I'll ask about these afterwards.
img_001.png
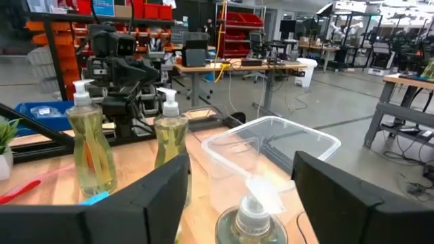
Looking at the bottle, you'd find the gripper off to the right in this shot.
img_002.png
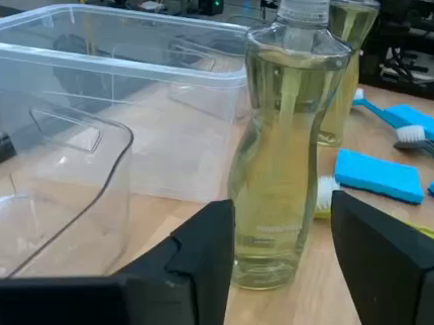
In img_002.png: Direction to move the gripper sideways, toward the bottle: right.
